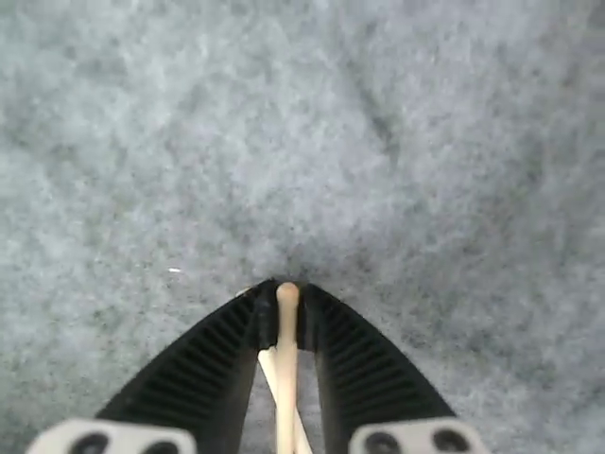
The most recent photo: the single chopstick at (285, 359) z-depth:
128 millimetres
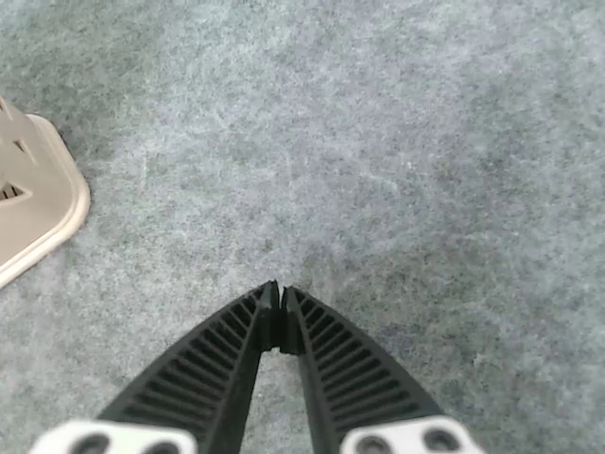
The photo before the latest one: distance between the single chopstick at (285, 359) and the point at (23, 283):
83 millimetres
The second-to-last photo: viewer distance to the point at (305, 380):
146 millimetres
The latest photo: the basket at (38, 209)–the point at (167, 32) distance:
101 millimetres
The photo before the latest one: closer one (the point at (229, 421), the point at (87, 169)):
The point at (229, 421)
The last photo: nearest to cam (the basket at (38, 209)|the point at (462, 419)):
The point at (462, 419)
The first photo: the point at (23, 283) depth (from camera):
129 millimetres
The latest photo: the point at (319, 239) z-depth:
158 millimetres
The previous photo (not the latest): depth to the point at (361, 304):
132 millimetres
